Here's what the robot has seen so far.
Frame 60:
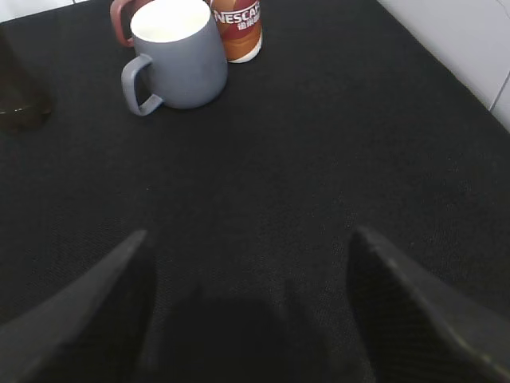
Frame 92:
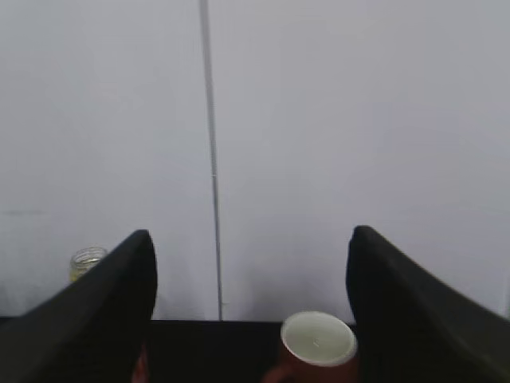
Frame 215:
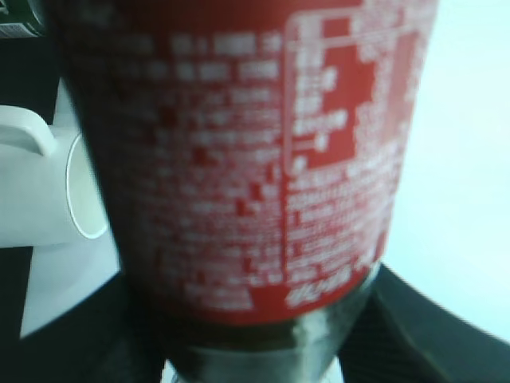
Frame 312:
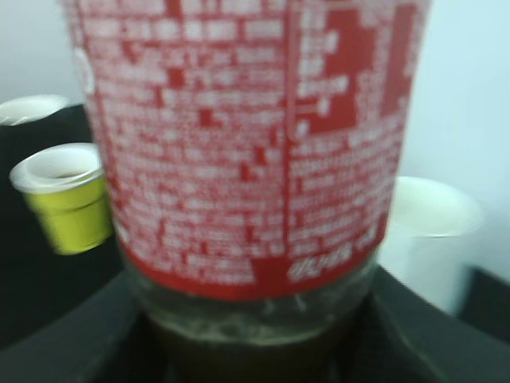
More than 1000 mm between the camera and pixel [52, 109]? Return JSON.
{"value": false}
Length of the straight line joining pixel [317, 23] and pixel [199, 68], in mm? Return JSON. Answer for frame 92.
{"value_mm": 145}
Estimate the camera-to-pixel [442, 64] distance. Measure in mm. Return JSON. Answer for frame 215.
{"value_mm": 428}
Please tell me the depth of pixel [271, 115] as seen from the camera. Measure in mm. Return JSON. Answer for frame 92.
{"value_mm": 476}
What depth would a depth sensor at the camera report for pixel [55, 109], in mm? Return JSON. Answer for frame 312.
{"value_mm": 635}
